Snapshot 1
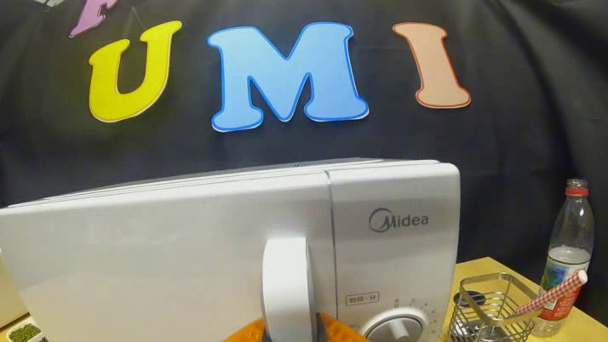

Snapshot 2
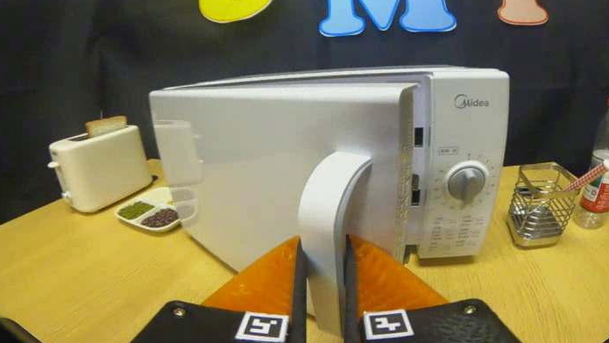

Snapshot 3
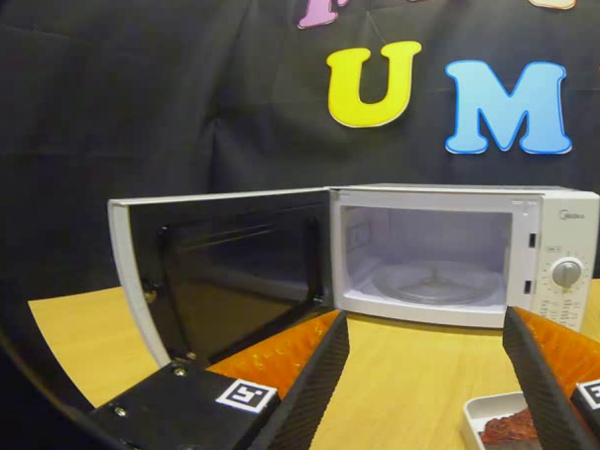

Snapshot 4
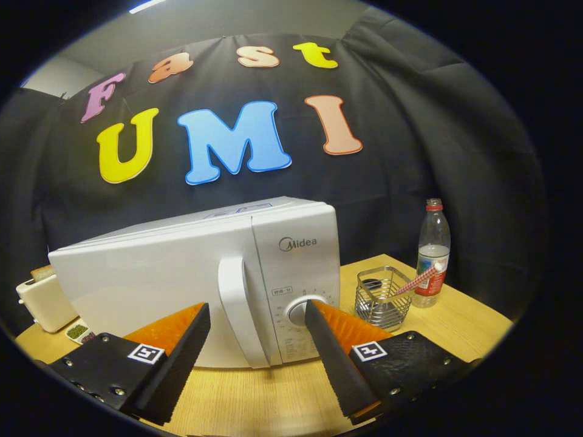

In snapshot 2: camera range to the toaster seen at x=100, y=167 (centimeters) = 46
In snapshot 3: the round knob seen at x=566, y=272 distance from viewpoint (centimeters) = 29
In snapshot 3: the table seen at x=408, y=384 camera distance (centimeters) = 31
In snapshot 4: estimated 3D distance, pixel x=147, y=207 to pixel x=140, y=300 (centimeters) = 52
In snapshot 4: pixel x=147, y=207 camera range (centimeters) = 53
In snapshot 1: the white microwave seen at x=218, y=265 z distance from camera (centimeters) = 13
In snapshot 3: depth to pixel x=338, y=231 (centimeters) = 48
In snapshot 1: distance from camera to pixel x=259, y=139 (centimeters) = 58
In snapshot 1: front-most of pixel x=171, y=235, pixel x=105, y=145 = pixel x=171, y=235
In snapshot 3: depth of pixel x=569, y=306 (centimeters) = 29
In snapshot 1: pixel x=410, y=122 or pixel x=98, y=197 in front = pixel x=98, y=197
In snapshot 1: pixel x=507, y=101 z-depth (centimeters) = 58
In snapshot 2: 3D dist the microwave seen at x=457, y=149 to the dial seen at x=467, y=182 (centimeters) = 4
